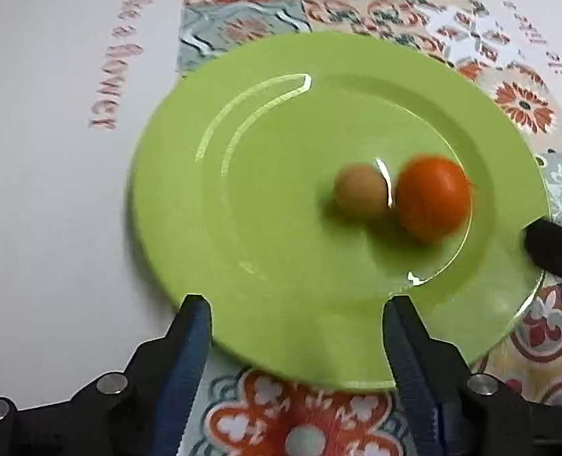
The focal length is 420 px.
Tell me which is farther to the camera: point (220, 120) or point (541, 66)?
point (541, 66)

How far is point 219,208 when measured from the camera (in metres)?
0.20

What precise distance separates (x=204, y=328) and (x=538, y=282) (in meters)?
0.16

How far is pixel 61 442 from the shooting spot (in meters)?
0.07

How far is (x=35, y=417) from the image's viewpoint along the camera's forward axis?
7.3 centimetres

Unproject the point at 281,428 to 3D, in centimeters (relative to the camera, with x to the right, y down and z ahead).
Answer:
(-0.1, 8.4, 15.9)

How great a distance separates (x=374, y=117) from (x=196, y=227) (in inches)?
4.96

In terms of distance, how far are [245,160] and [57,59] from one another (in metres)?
0.19

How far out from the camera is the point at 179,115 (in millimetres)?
216

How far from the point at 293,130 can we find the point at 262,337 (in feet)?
0.40

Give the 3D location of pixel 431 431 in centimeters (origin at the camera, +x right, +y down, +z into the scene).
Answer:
(3.0, 4.2, 7.4)

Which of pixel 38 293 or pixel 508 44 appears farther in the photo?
pixel 508 44

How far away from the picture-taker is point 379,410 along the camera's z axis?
164mm

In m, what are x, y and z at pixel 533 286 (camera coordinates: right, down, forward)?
(0.120, 0.030, 0.172)

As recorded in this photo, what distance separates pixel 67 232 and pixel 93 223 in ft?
0.05

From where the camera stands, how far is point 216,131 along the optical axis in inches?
8.68

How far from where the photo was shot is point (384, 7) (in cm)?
32.2

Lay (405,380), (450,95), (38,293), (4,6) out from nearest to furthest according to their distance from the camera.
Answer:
1. (405,380)
2. (38,293)
3. (450,95)
4. (4,6)

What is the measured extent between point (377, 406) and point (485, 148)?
0.16 metres

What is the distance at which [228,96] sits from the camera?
230 millimetres

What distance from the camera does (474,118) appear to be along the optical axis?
0.23m

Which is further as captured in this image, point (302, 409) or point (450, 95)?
point (450, 95)

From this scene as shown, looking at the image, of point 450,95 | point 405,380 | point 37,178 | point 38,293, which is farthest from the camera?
point 450,95
